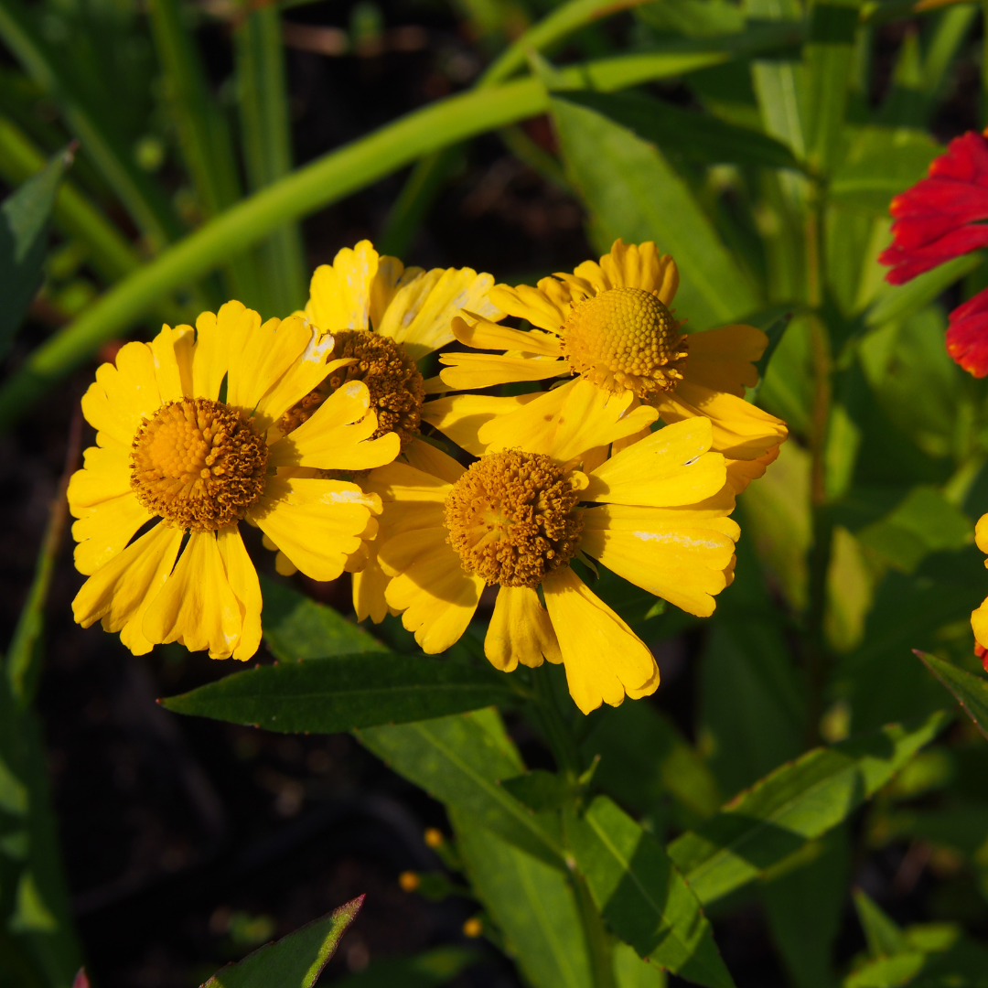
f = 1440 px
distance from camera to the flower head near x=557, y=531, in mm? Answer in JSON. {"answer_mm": 180}
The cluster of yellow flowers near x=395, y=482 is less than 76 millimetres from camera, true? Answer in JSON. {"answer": false}
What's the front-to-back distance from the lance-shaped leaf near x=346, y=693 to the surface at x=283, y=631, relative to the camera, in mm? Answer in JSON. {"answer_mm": 31}
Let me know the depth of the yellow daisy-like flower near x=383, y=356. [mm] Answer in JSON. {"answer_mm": 189}
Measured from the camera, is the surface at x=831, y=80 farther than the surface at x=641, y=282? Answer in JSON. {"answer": true}
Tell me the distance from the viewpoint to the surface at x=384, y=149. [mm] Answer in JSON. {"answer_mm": 283}
